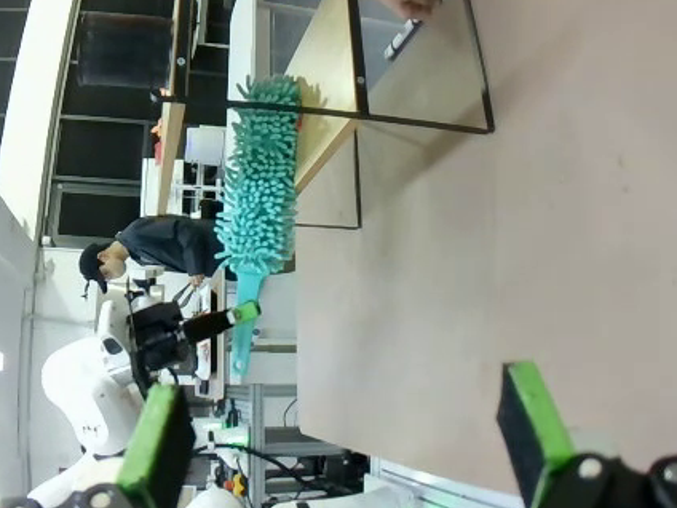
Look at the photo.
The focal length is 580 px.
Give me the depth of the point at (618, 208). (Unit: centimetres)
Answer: 42.2
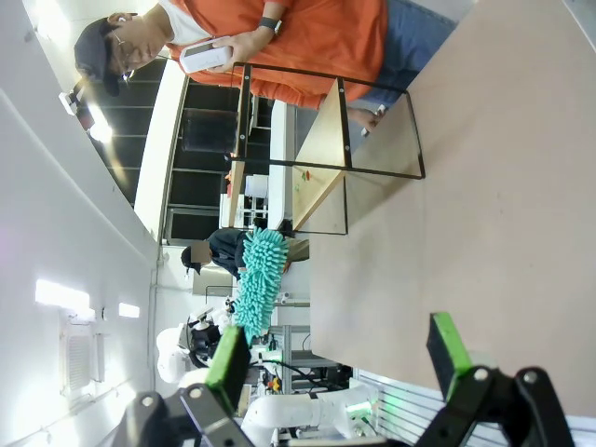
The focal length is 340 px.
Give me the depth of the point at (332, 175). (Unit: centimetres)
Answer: 60.4
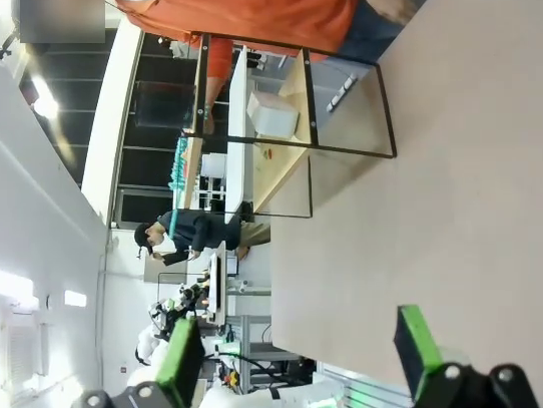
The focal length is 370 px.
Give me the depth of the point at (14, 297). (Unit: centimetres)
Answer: 257.2
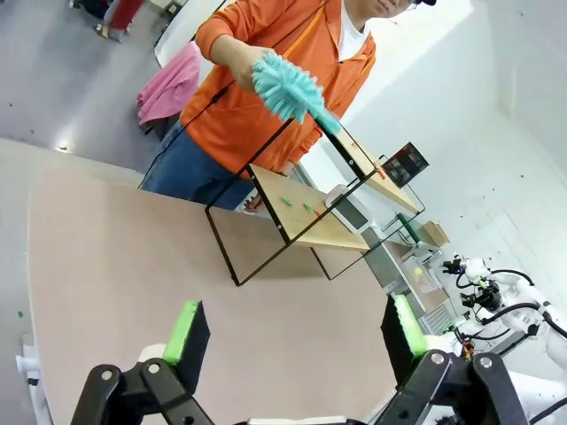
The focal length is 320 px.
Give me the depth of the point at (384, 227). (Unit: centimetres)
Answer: 248.3
